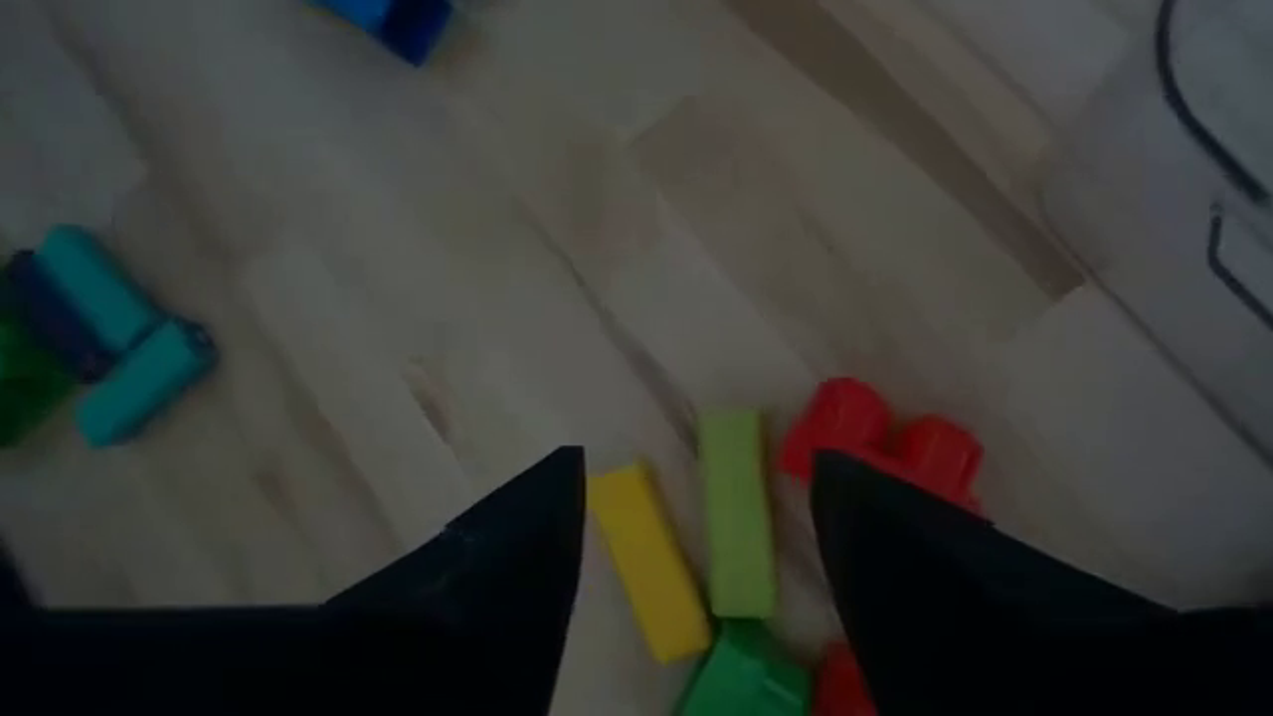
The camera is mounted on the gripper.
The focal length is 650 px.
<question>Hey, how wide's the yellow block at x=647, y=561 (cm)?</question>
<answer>I'd put it at 2.6 centimeters.</answer>
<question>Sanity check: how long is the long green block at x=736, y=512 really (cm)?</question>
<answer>My estimate is 7.5 centimeters.</answer>
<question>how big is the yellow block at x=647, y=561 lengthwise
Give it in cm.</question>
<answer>It's about 7.3 centimeters long.</answer>
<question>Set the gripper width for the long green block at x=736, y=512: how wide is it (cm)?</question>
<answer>2.4 centimeters or so.</answer>
